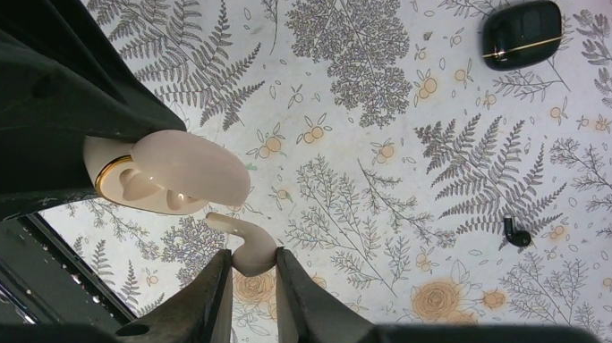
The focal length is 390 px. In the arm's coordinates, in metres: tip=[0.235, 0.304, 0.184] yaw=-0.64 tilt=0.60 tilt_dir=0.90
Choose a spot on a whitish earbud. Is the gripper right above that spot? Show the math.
Whitish earbud: pixel (253, 258)
Going straight down, the gripper lands at: (253, 257)
Error right in the picture ≈ 0.000 m
Error up in the picture ≈ 0.004 m
Picture right, in the arm's axes = (cos(yaw), sin(yaw)) = (cos(-0.64), sin(-0.64)) = (0.802, -0.597)
Picture up, in the arm's axes = (-sin(yaw), cos(yaw)) = (0.597, 0.802)
Move = error right · picture right + error up · picture up = 0.000 · (0.802, -0.597) + 0.004 · (0.597, 0.802) = (0.002, 0.003) m
Target = tip + move = (0.235, 0.304) + (0.002, 0.003) = (0.237, 0.307) m
Distance to move = √(0.002² + 0.003²) = 0.004 m
Lined up (within 0.02 m)? 0.004 < 0.02, so yes
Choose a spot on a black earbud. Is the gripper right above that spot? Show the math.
Black earbud: pixel (519, 238)
Going straight down, the gripper lands at: (253, 257)
Error right in the picture ≈ 0.232 m
Error up in the picture ≈ -0.059 m (measured parallel to the ground, though from here the point appears above the landing spot)
Picture right, in the arm's axes = (cos(yaw), sin(yaw)) = (cos(-0.64), sin(-0.64)) = (0.802, -0.597)
Picture up, in the arm's axes = (-sin(yaw), cos(yaw)) = (0.597, 0.802)
Move = error right · picture right + error up · picture up = 0.232 · (0.802, -0.597) + (-0.059) · (0.597, 0.802) = (0.151, -0.186) m
Target = tip + move = (0.235, 0.304) + (0.151, -0.186) = (0.386, 0.118) m
Distance to move = √(0.151² + (-0.186)²) = 0.240 m
Lined up (within 0.02 m)? 0.240 ≥ 0.02, so no
